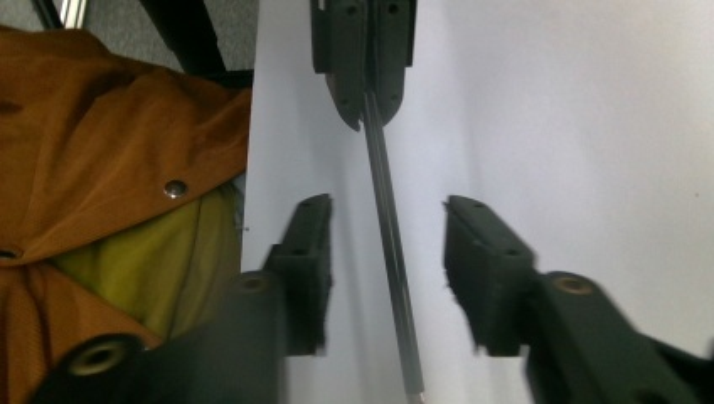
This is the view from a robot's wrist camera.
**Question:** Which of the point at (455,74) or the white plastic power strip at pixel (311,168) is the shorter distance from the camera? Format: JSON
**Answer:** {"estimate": null}

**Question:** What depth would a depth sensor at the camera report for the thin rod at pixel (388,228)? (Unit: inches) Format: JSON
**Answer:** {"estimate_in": 4.5}

